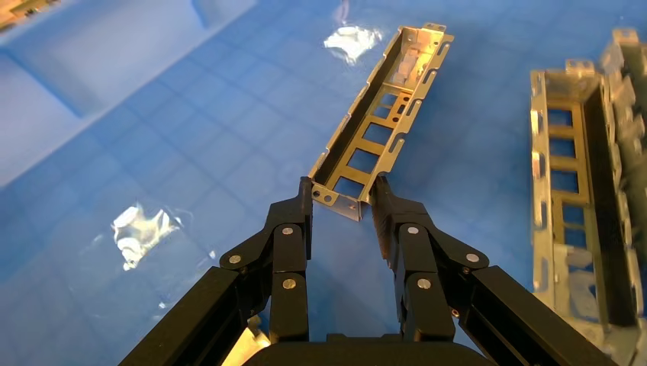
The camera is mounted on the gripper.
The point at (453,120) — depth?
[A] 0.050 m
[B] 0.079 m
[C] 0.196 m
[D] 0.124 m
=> [C]
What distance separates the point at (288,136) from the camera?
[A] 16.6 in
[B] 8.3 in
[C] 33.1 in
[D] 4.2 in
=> [B]
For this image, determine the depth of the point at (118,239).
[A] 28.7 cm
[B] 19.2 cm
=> [B]
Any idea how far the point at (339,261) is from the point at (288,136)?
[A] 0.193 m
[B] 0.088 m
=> [B]
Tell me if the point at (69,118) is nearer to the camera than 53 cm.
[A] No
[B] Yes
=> [B]
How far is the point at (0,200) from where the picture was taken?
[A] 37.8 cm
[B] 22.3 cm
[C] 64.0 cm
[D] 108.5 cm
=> [B]
